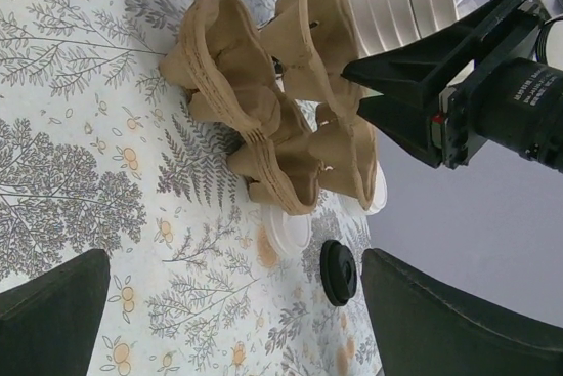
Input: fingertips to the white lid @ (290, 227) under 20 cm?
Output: Nope
